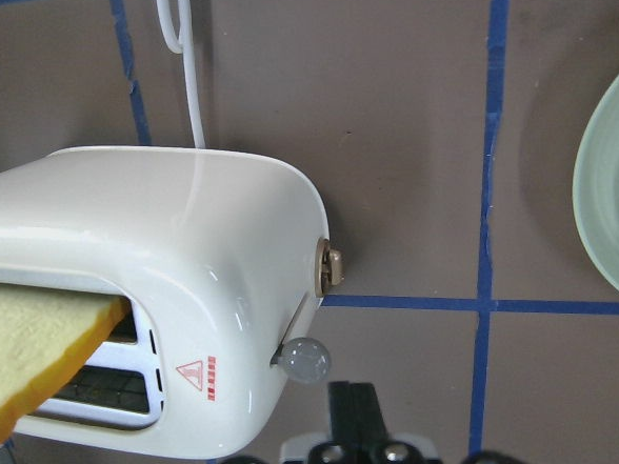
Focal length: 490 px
pixel 618,221 z-depth	29.9 centimetres
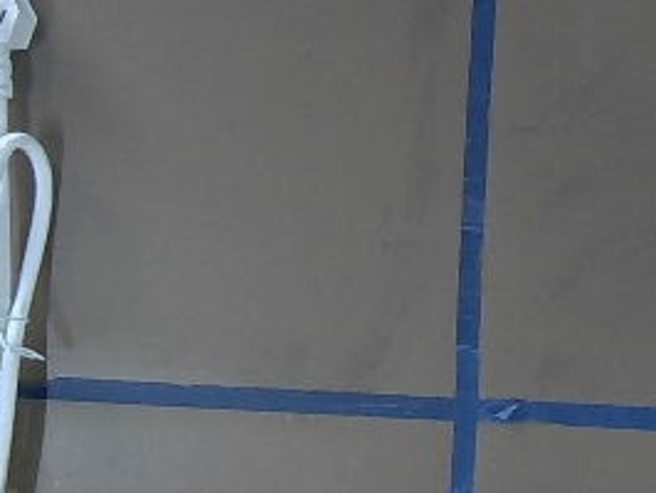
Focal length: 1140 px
pixel 188,363 z-depth	49.1 centimetres
